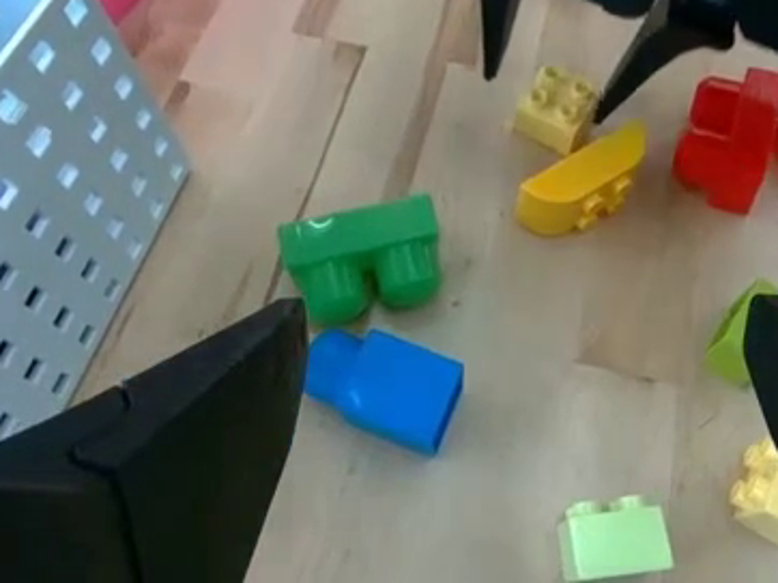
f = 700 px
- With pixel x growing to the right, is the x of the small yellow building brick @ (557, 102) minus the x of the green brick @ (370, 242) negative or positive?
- positive
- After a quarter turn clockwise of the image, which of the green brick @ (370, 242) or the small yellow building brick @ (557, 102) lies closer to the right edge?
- the small yellow building brick
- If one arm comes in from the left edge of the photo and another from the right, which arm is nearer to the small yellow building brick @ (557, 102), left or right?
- right
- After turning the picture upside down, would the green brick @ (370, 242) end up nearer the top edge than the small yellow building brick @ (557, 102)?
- yes
